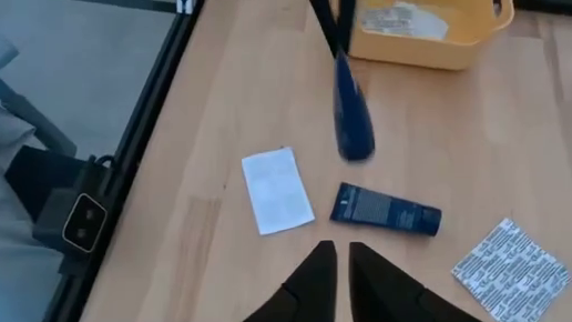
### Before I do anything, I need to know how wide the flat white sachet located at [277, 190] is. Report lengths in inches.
Around 2.2 in, I'd say.

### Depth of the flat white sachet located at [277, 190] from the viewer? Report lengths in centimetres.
The depth is 37.2 cm.

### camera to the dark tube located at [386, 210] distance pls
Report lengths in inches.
Its depth is about 13.8 in.

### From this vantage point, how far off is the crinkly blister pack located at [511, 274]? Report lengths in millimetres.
Estimated at 348 mm.

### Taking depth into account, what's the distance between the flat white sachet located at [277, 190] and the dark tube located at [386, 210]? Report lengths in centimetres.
I get 11.1 cm.

